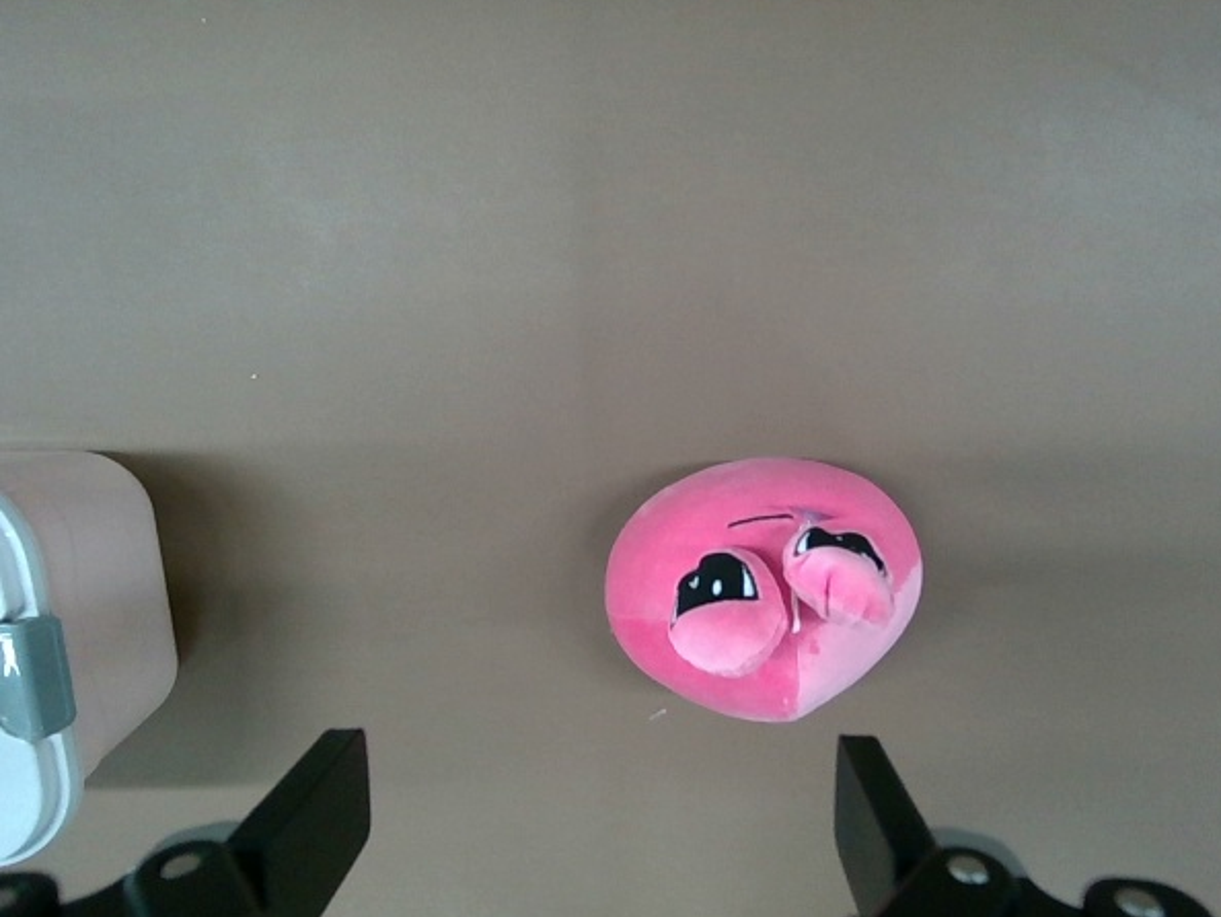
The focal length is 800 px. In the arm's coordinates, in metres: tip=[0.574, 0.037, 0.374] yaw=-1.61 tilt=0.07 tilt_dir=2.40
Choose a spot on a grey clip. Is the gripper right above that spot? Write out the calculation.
Grey clip: pixel (38, 708)
Spot straight below the gripper: (667, 458)
Gap right in the picture ≈ -0.330 m
Gap up in the picture ≈ -0.106 m
Picture right, in the arm's axes = (cos(yaw), sin(yaw)) = (cos(-1.61), sin(-1.61)) = (-0.039, -0.999)
Picture up, in the arm's axes = (-sin(yaw), cos(yaw)) = (0.999, -0.039)
Move = gap right × picture right + gap up × picture up = -0.330 × (-0.039, -0.999) + (-0.106) × (0.999, -0.039) = (-0.093, 0.334) m
Goal = tip + move = (0.574, 0.037) + (-0.093, 0.334) = (0.481, 0.371) m
Length of the move = √((-0.093)² + 0.334²) = 0.347 m
Lined up (within 0.02 m)? 0.347 ≥ 0.02, so no
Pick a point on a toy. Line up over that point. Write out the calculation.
Toy: pixel (765, 576)
Spot straight below the gripper: (667, 458)
Gap right in the picture ≈ 0.051 m
Gap up in the picture ≈ -0.029 m
Picture right, in the arm's axes = (cos(yaw), sin(yaw)) = (cos(-1.61), sin(-1.61)) = (-0.039, -0.999)
Picture up, in the arm's axes = (-sin(yaw), cos(yaw)) = (0.999, -0.039)
Move = gap right × picture right + gap up × picture up = 0.051 × (-0.039, -0.999) + (-0.029) × (0.999, -0.039) = (-0.031, -0.050) m
Goal = tip + move = (0.574, 0.037) + (-0.031, -0.050) = (0.543, -0.013) m
Length of the move = √((-0.031)² + (-0.050)²) = 0.059 m
Lined up before moving (within 0.02 m)? 0.059 ≥ 0.02, so no
